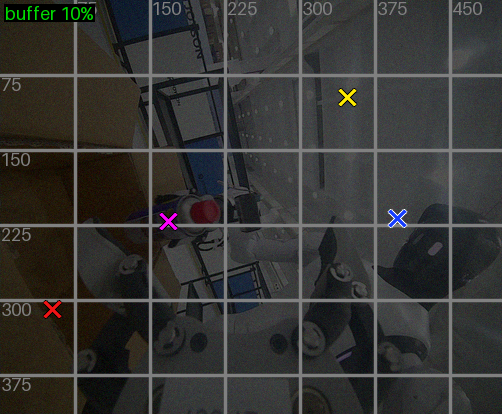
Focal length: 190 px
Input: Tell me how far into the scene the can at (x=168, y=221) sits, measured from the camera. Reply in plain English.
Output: It's 26.5 cm away.
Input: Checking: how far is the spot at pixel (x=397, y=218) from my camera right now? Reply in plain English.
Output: It's about 442.3 cm away.
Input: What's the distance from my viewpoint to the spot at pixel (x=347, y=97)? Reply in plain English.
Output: Around 481.0 cm.
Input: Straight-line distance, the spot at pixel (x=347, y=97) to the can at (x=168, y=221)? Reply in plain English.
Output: It's about 620.0 cm.
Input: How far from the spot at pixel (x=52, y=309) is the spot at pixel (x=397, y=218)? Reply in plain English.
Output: approx 586.6 cm
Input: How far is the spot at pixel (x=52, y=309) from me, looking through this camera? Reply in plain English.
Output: It's about 27.2 cm away.
